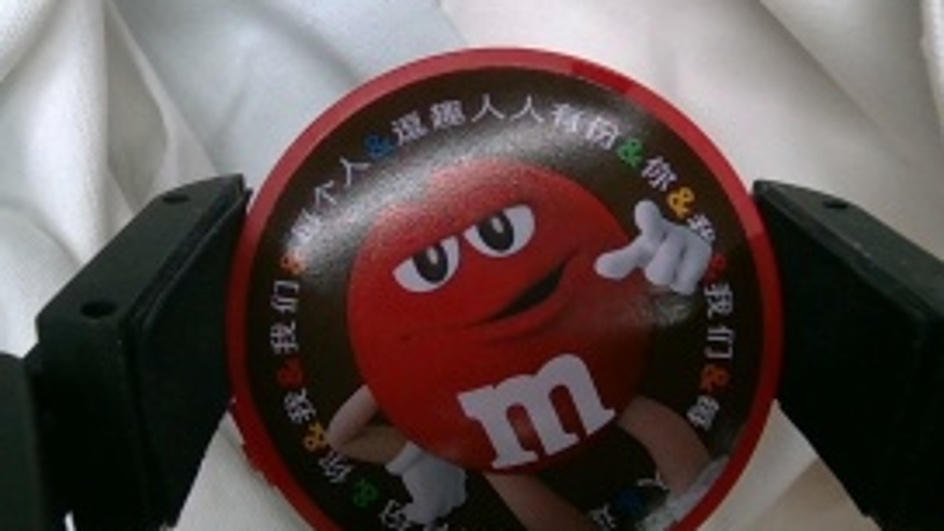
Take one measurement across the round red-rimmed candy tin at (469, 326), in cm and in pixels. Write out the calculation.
True size ≈ 5.9 cm
Edge pixels: (230, 326), (779, 326)
Size in pixels = 779 - 230 = 549 px
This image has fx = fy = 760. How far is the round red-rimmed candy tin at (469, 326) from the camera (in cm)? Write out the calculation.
Depth = focal length · true size / size in pixels = 760 · 5.9 / 549 = 8.2 cm
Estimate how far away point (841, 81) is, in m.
0.17
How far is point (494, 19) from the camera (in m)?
0.19
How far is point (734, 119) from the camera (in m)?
0.18
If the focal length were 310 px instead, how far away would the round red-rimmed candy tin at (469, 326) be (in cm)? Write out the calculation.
Depth = focal length · true size / size in pixels = 310 · 5.9 / 549 = 3.3 cm
